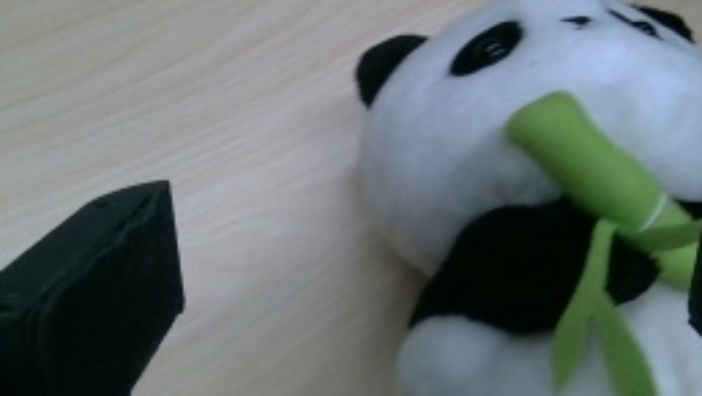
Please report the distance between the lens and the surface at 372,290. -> Looks like 25.2 cm.
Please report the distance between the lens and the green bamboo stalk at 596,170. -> Looks like 14.5 cm.
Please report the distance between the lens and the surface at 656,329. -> Looks like 14.2 cm.
